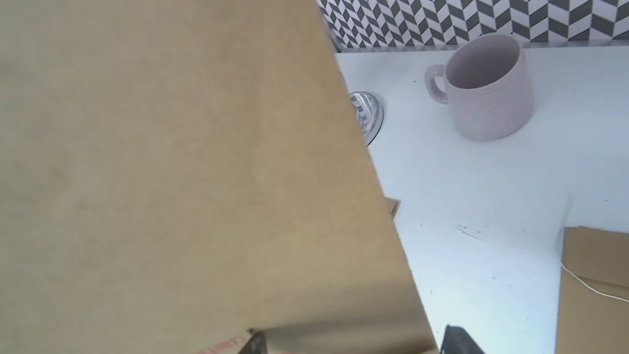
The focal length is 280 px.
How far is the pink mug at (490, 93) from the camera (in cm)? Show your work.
True span ~ 12.6 cm
Opposite edges: (461, 47), (515, 131)
Apparent span = sqrt((515 - 461)**2 + (131 - 47)**2) = 100 px
Depth = focal length * true span / apparent span = 280 * 12.6 / 100 = 35.3 cm
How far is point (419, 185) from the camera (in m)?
0.403
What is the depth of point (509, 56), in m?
0.359
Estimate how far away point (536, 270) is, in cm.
28.5
